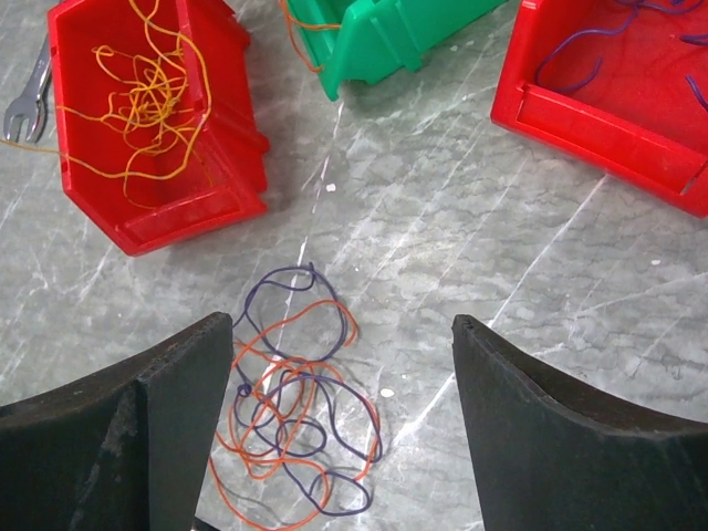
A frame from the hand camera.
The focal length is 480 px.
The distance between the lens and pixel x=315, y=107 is 14 in.
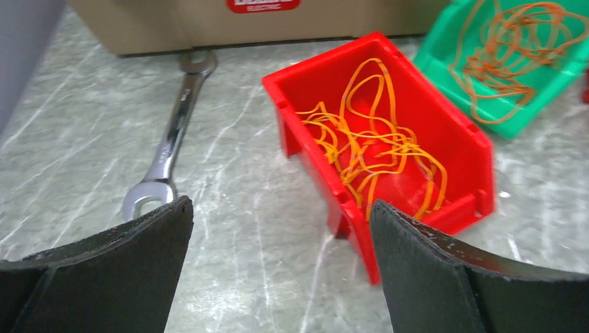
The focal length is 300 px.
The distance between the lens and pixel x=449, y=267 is 3 in.
